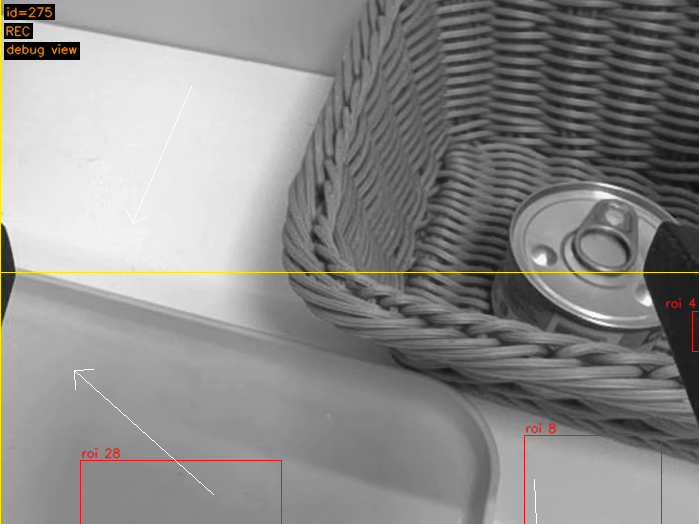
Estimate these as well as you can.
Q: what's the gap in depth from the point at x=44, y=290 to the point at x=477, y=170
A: My estimate is 5.1 cm.
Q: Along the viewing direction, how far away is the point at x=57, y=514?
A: Around 27.2 cm.
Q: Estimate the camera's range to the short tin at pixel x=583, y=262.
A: About 29.9 cm from the camera.
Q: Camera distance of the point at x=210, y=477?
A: About 28.5 cm.
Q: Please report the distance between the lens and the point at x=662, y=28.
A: Looks like 34.6 cm.
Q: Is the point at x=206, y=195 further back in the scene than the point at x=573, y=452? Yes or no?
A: Yes.
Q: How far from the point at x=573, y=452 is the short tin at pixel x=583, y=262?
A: roughly 6.8 cm
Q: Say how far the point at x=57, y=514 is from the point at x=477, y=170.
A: About 22.4 cm apart.
